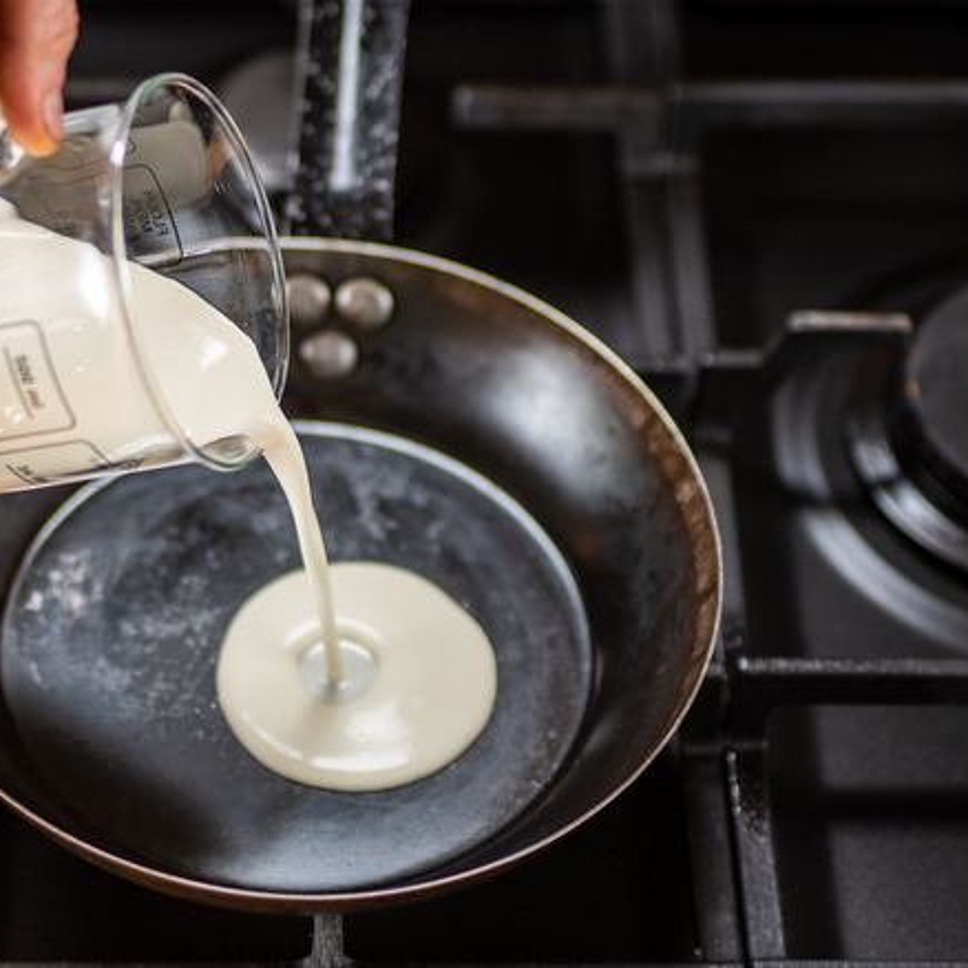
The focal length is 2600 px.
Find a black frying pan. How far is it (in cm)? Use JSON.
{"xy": [396, 485], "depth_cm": 82.6}
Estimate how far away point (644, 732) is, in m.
0.718
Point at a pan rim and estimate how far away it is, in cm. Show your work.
Pixel: (474, 874)
Edges: (89, 860), (692, 456)
Span in pixels = √((692 - 89)² + (860 - 456)²) = 726 px
Real span ≈ 18.6 cm
Depth = focal length × real span / span in pixels = 2600 × 18.6 / 726 = 66.6 cm
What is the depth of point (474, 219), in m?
0.882
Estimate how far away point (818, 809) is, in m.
0.754
